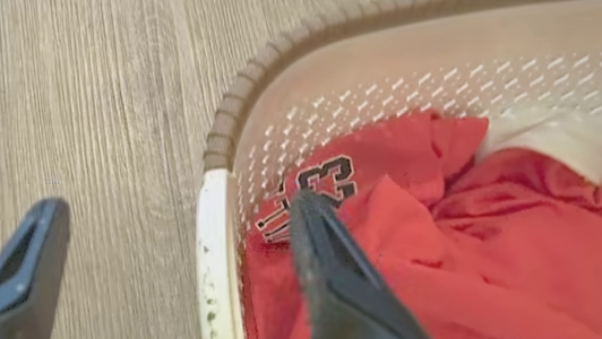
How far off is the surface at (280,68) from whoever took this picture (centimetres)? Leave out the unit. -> 22.1
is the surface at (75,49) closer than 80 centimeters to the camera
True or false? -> true
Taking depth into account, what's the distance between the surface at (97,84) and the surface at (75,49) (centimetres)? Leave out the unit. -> 3.3
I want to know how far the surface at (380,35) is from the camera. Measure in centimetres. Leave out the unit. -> 23.8
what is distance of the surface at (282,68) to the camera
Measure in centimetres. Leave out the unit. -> 22.2
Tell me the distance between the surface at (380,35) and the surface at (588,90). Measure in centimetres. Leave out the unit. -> 14.4
